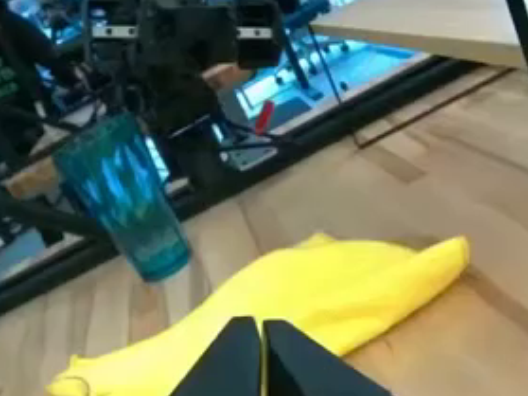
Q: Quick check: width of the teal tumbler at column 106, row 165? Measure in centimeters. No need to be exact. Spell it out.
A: Seven centimetres
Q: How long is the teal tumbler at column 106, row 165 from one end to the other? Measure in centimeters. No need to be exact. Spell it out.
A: Sixteen centimetres
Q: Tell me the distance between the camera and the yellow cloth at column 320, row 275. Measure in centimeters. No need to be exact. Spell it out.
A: Forty-six centimetres
